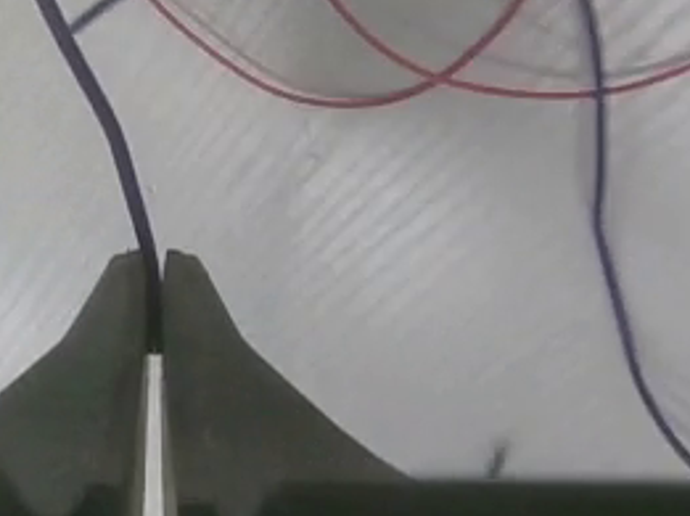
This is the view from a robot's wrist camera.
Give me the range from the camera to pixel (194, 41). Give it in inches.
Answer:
7.9 inches
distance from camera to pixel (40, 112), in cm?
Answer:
21.2 centimeters
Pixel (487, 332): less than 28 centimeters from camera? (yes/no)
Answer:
yes
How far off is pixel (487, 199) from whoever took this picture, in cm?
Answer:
20.8 centimeters
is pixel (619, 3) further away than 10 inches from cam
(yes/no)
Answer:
no
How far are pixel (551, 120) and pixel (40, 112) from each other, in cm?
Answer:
10.3 centimeters
